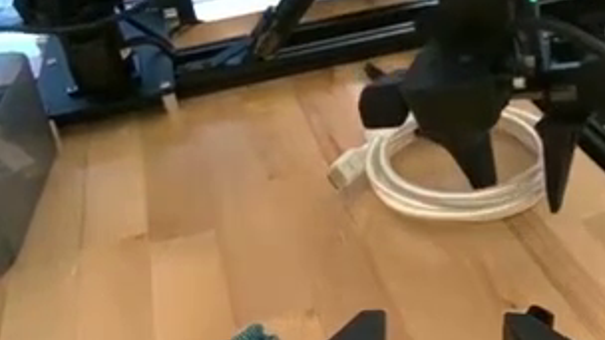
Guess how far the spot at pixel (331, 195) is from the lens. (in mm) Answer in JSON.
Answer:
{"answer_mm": 478}
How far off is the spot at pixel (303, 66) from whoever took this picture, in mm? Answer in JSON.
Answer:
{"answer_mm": 643}
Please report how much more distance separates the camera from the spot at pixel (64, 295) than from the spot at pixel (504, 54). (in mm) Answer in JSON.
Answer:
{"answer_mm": 85}
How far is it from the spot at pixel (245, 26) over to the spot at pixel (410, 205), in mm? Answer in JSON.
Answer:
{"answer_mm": 355}
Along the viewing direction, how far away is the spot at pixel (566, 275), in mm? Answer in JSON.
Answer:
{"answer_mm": 378}
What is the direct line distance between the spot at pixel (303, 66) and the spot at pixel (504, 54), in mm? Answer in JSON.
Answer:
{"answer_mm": 316}
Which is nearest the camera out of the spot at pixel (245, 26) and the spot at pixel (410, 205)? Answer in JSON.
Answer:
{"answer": "spot at pixel (410, 205)"}
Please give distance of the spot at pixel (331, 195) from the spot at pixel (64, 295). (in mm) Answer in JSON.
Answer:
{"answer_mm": 192}
